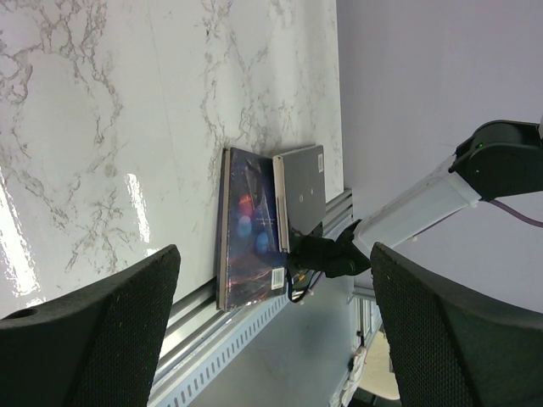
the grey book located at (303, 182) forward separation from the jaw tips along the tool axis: 31 cm
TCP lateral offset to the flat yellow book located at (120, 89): not visible
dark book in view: true
